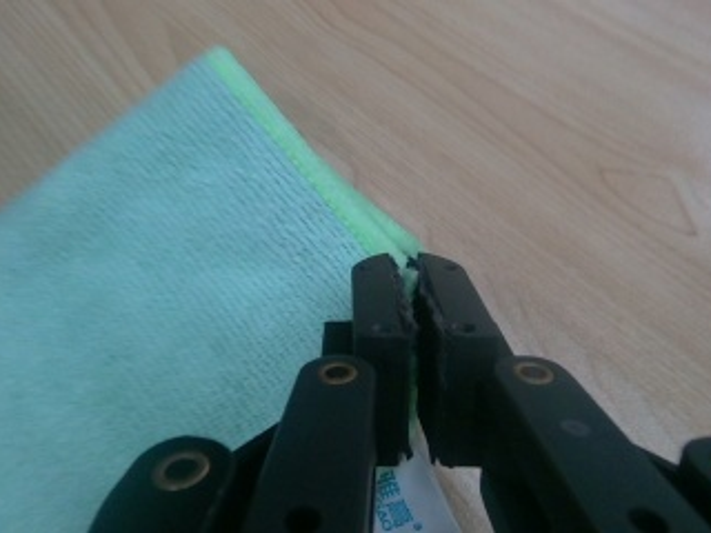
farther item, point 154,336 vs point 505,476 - point 154,336
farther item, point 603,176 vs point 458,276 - point 603,176
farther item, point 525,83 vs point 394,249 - point 525,83
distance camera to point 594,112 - 0.154 metres
